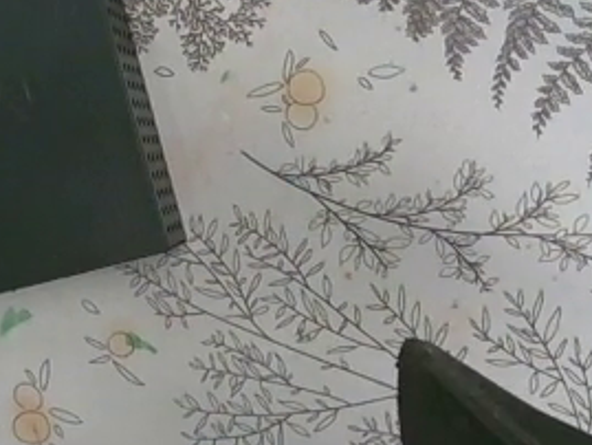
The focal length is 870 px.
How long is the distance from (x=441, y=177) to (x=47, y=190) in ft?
0.348

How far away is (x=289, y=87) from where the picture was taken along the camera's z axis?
0.243 meters

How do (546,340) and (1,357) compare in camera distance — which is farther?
(1,357)

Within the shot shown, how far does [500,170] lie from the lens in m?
0.238

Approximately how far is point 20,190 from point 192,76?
5.8 cm

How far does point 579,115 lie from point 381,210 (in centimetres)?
5.6

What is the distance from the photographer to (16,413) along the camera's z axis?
26.5 cm

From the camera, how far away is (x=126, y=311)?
256 millimetres

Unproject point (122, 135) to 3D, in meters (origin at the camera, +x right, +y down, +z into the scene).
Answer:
(-0.046, -0.023, 0.225)

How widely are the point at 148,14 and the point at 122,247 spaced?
0.069 meters

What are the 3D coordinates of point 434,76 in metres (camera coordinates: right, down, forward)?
(0.036, -0.039, 0.237)

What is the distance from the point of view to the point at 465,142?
23.8 centimetres

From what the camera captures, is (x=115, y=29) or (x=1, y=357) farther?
(x=1, y=357)

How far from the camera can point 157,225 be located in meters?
0.226

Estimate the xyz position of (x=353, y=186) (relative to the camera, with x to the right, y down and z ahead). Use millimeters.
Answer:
(15, -10, 243)

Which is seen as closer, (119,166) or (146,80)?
(119,166)

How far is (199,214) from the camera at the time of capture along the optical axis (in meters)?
0.250

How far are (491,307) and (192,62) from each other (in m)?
0.107

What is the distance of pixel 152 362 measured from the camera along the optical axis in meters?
0.257

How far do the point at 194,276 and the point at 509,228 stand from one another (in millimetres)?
89

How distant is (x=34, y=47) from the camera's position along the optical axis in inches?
8.86
